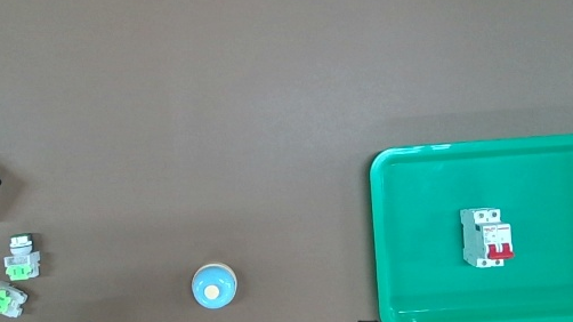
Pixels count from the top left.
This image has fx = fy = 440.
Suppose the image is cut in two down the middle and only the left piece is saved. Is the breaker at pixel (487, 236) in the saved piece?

no

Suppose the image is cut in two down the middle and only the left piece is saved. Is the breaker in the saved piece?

no

